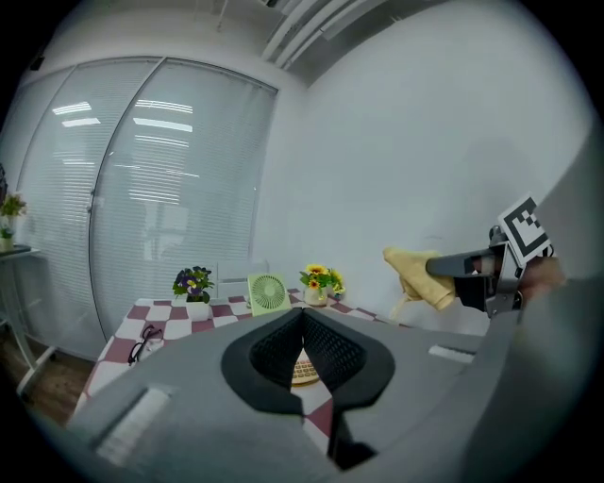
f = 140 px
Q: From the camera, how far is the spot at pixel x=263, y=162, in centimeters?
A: 94.2 cm.
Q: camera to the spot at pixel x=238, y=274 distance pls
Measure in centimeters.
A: 83.1 cm.
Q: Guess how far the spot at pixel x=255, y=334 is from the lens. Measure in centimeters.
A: 6.2 cm.
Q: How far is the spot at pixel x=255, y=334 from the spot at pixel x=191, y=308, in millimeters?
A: 392 mm.
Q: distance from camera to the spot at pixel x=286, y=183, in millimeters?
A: 1045 mm.
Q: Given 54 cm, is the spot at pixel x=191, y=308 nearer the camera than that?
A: Yes.
